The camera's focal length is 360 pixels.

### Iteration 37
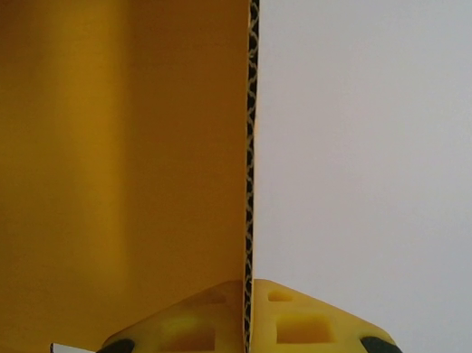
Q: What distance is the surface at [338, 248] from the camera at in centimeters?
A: 39.6
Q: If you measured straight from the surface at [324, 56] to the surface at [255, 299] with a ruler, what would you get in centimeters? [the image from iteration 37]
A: 33.0

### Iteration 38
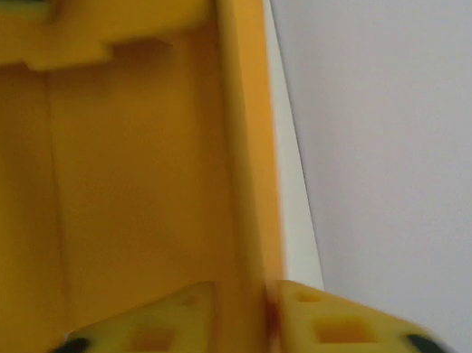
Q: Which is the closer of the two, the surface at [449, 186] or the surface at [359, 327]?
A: surface at [359, 327]
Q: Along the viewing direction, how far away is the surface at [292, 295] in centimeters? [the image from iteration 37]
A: 8.2
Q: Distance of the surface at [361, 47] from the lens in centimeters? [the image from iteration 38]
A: 34.7
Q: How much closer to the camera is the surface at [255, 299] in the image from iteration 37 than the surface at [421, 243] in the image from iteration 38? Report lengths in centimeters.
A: 32.3
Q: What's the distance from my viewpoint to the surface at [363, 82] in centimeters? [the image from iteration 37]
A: 35.0
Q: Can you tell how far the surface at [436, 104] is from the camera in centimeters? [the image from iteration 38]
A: 34.1
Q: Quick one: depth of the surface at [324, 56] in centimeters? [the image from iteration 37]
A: 35.9
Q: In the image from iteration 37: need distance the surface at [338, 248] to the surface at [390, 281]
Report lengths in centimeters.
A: 6.3
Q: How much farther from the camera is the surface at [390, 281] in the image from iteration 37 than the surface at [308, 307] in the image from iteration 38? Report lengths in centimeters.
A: 30.3
